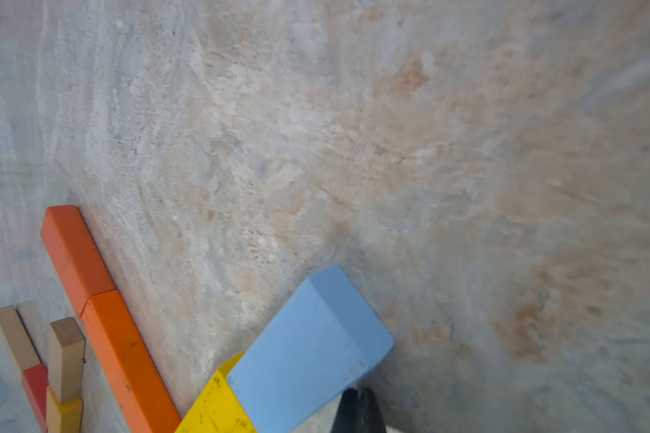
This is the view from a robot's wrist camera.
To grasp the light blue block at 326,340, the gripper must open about 28 millimeters.
